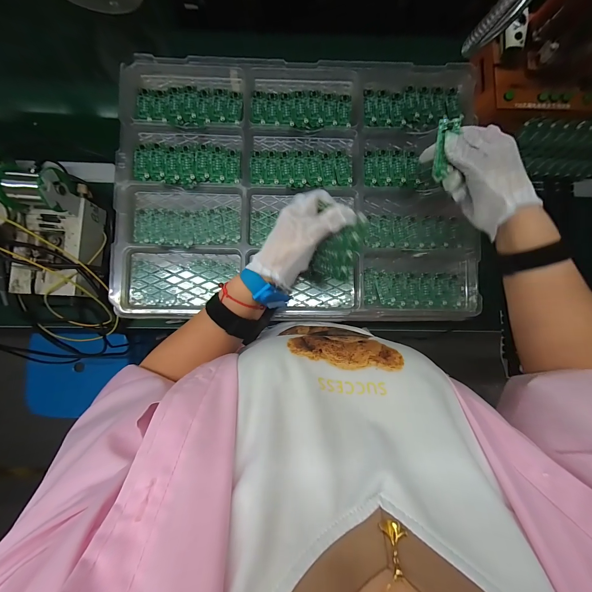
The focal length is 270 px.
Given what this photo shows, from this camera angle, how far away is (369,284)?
0.433 meters

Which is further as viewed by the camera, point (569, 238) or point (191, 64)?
point (569, 238)

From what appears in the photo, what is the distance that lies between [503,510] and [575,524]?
43mm

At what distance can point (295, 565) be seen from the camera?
0.402 ft

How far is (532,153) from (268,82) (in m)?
0.512

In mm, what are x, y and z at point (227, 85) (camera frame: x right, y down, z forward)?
(-114, -351, 450)

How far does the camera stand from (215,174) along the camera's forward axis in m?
0.425

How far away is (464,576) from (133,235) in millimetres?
494

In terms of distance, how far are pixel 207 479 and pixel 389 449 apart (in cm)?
10.9

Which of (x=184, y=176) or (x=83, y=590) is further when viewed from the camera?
(x=184, y=176)

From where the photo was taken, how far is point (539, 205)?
10.65 inches

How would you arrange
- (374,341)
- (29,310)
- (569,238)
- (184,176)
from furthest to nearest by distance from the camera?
1. (569,238)
2. (29,310)
3. (184,176)
4. (374,341)

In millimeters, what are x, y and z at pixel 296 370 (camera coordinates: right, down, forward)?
(0, 56, 205)

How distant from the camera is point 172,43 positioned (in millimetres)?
690

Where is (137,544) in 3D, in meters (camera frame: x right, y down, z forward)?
(-0.070, 0.110, 0.119)

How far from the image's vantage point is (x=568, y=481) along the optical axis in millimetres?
163

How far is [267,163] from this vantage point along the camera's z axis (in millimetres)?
429

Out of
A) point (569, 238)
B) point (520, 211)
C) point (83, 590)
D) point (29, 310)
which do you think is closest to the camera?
point (83, 590)

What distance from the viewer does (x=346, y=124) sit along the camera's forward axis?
0.435 meters

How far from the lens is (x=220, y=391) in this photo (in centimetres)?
19.3

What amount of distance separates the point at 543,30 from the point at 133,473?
90.4 centimetres

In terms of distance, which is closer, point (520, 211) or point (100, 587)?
point (100, 587)

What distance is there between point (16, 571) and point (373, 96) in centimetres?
60.1
